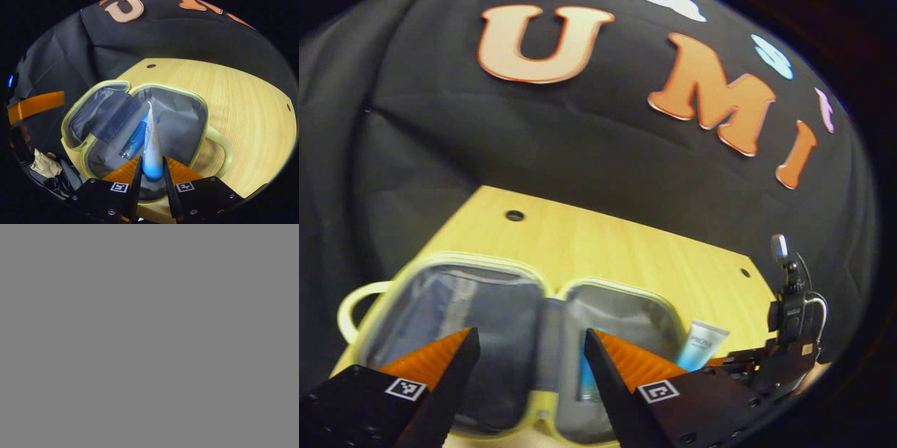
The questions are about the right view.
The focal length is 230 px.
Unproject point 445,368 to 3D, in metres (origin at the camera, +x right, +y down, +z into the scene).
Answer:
(-0.071, 0.085, 0.074)

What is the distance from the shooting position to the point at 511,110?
503mm

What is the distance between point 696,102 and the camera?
0.493 meters

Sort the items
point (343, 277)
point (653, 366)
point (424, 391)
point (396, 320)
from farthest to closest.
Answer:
1. point (343, 277)
2. point (396, 320)
3. point (653, 366)
4. point (424, 391)

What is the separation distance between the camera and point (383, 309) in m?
0.189

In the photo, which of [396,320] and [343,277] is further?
[343,277]

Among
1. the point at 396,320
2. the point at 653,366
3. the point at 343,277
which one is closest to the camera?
the point at 653,366

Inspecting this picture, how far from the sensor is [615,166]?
0.633 m

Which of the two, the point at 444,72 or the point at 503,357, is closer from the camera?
the point at 503,357

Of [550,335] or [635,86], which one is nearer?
[550,335]

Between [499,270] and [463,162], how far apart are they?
0.463 m

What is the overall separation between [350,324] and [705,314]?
0.747 meters

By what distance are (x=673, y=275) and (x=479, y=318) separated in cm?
53.5

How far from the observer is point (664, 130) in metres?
0.560

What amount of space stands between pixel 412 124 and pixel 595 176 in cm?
61.1

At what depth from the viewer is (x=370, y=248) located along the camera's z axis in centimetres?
52.5

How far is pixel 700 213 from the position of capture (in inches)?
29.49

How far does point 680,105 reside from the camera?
50.4 centimetres

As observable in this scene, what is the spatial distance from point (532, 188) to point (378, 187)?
538 mm

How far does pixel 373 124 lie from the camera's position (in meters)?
0.395

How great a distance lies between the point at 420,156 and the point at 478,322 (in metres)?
0.621

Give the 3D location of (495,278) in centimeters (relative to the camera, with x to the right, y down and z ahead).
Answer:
(-17.4, 10.8, 35.3)

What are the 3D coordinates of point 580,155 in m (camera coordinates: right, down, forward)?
(-0.039, -0.216, 0.608)
